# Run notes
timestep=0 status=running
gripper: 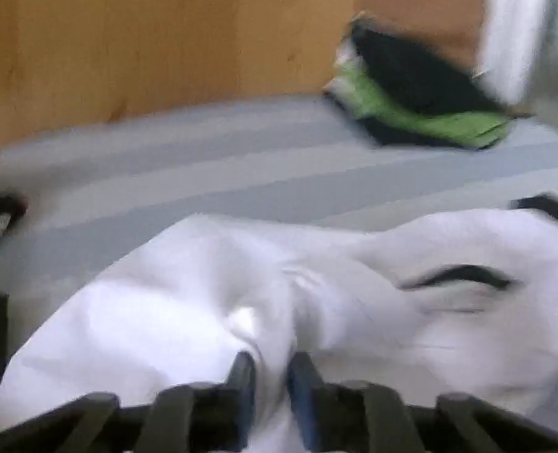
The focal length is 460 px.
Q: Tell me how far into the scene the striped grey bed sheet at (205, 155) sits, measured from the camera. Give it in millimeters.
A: The depth is 462 mm.
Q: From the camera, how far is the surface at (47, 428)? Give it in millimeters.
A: Maybe 76 mm.
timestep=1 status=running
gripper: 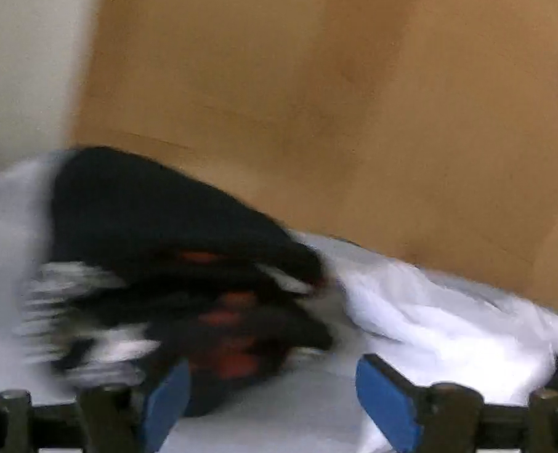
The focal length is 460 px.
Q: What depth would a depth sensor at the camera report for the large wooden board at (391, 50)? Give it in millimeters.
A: Depth: 423 mm.
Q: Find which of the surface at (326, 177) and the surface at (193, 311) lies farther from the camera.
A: The surface at (326, 177), by depth.
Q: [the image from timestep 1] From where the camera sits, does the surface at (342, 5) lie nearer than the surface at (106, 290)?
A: nope
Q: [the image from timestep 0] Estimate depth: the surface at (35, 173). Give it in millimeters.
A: I'd say 409 mm.
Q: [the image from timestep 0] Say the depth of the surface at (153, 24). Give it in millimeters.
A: It's 487 mm away.
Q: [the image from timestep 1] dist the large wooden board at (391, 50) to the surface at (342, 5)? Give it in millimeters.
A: approx 66 mm
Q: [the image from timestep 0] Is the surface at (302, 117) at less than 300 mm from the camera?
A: nope
